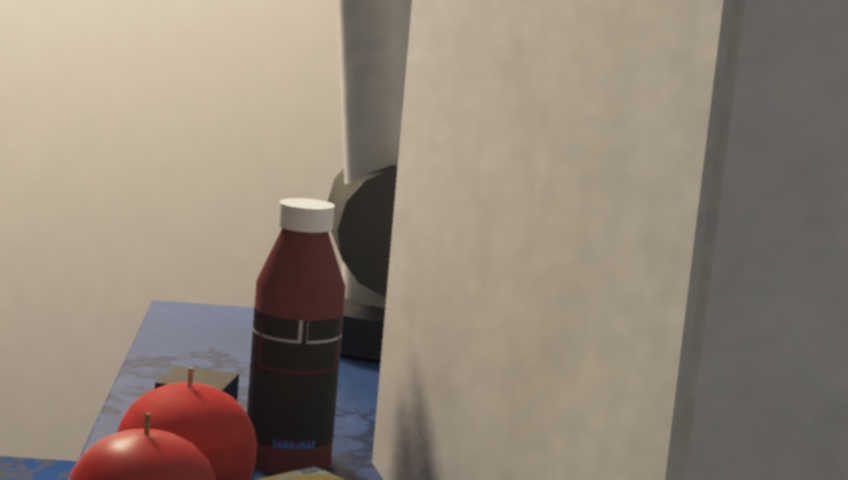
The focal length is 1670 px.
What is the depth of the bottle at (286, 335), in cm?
91.1
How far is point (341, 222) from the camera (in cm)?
114.0
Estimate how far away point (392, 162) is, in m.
1.15
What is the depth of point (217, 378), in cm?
95.1
